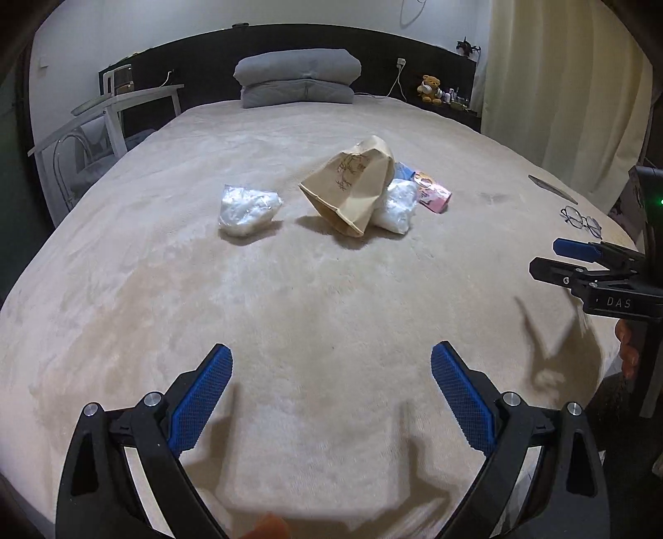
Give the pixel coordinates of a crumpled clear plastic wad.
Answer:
[248,208]

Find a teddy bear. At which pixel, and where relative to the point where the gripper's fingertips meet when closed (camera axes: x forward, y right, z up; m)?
[431,88], offset (1.374, 0.769, 1.524)

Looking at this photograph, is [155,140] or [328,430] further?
[155,140]

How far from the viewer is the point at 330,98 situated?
1.149m

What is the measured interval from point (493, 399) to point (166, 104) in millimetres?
2034

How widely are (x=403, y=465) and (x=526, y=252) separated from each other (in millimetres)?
267

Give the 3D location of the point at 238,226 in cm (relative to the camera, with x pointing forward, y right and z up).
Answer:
(21.5, -8.5, 4.6)

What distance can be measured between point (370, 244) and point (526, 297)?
16.4 centimetres

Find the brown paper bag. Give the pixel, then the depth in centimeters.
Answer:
(354,186), 22.3 centimeters

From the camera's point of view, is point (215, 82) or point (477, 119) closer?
point (215, 82)

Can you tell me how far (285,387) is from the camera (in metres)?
0.135

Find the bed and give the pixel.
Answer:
[314,299]

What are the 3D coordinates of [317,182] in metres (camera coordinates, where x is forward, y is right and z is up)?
(0.226, -0.015, 0.087)

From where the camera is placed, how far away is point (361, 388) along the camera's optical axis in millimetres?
142

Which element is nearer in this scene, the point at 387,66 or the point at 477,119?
the point at 387,66

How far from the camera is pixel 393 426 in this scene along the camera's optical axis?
0.429ft

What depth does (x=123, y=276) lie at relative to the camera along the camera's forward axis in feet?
0.567

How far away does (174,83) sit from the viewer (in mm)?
1098

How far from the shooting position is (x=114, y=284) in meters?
0.165

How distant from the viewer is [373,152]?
0.203 metres

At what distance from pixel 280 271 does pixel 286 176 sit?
0.179 metres
